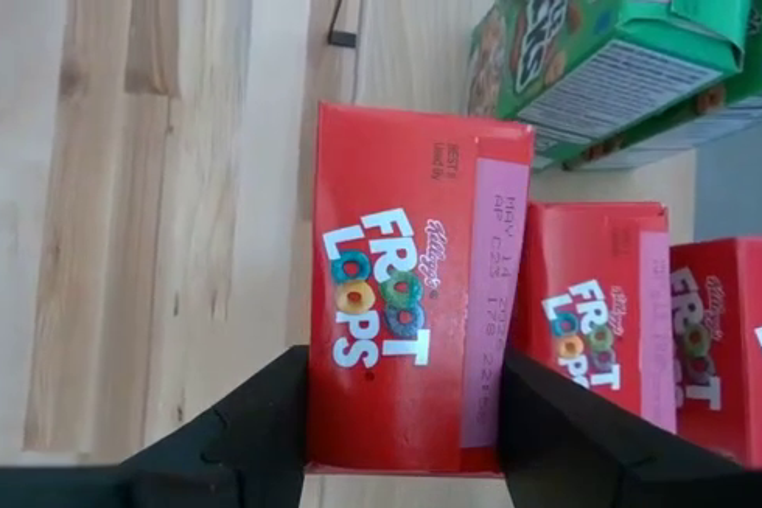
1. Test: the red cereal box near <422, 173> width greater than 20 millimetres?
a) Yes
b) No
a)
2. length the red cereal box near <422, 173> please
a) 36 millimetres
b) 20 millimetres
c) 65 millimetres
c)
3. In this picture, how far from the camera is the red cereal box near <422, 173>?
a) 90 millimetres
b) 129 millimetres
a)
4. The green box near <583, 62> — depth?
a) 104 millimetres
b) 70 millimetres
c) 155 millimetres
c)
